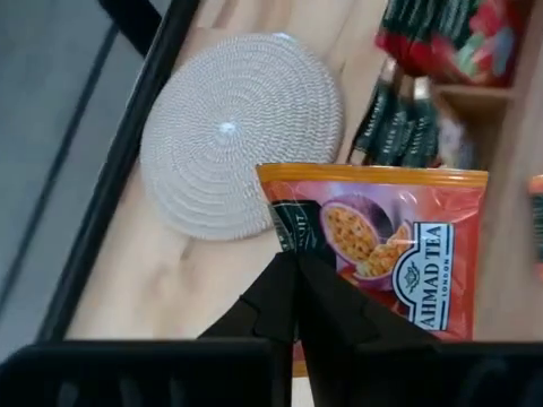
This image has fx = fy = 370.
Which one is more in the foreground, pixel (278, 51) or the orange tea sachet seen at (386, 254)?
A. the orange tea sachet seen at (386, 254)
B. pixel (278, 51)
-> A.
Which one is more in the foreground, pixel (368, 148) or pixel (17, 68)?
A. pixel (368, 148)
B. pixel (17, 68)
-> A.
Which one is more in the foreground, pixel (276, 202) or pixel (436, 135)?
A. pixel (436, 135)
B. pixel (276, 202)
-> B.
Which one is more in the foreground, pixel (520, 96) or pixel (83, 322)?
A. pixel (83, 322)
B. pixel (520, 96)
-> B.
what is distance between pixel (17, 68) and the orange tea sachet seen at (386, 254)
A. 5492 mm
B. 3714 mm
C. 2512 mm
-> C.
